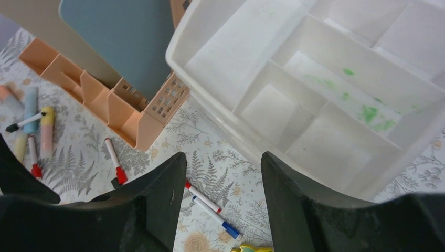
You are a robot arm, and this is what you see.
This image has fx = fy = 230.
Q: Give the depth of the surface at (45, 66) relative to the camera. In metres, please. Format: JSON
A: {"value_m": 0.503}
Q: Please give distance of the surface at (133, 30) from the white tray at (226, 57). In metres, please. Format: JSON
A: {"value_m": 0.127}
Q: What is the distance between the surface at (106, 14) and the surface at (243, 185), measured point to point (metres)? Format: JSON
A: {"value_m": 0.329}
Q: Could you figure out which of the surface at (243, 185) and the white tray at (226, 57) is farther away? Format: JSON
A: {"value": "surface at (243, 185)"}
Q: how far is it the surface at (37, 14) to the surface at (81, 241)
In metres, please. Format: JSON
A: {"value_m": 0.365}
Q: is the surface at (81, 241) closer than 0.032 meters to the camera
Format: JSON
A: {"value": false}
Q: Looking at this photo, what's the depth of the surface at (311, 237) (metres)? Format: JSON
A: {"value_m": 0.064}
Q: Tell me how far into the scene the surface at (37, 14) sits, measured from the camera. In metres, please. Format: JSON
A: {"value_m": 0.290}
